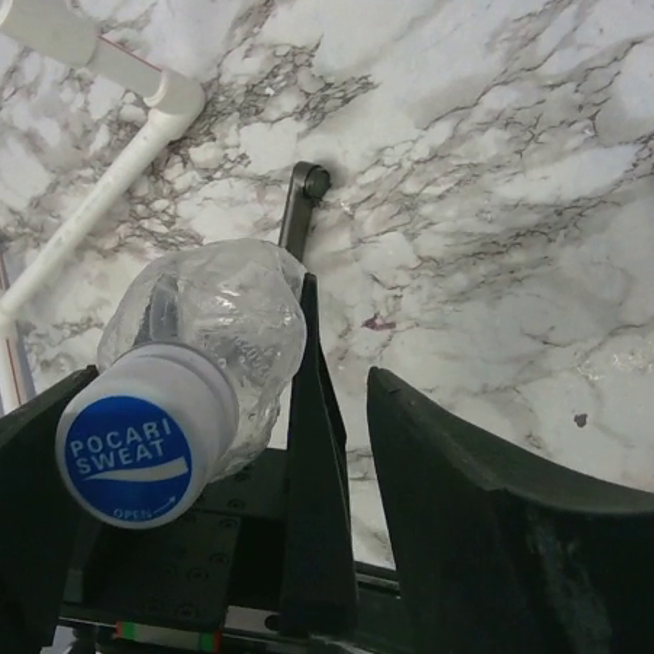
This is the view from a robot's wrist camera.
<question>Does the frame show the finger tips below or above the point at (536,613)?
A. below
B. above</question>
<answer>B</answer>
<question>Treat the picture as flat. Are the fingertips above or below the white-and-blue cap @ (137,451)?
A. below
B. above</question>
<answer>B</answer>
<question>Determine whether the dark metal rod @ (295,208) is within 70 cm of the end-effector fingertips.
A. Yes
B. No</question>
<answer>A</answer>
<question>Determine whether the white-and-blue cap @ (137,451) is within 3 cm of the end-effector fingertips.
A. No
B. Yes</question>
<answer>A</answer>
